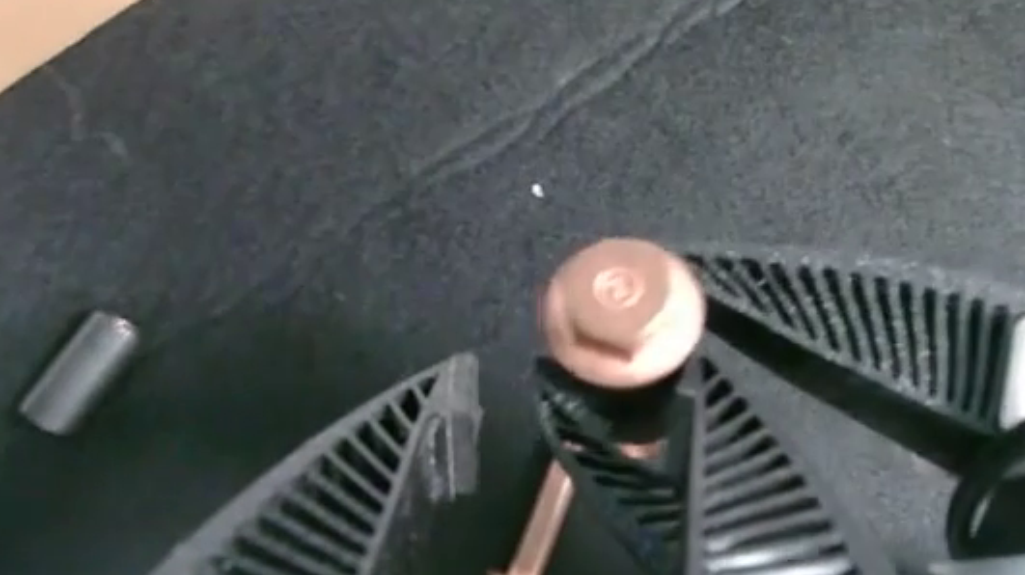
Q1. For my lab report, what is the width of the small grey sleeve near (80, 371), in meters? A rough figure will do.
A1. Somewhere near 0.02m.

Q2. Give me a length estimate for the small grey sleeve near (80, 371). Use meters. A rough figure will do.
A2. Looks like 0.04m.

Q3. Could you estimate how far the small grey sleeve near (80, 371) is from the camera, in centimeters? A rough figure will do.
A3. That's 25cm.

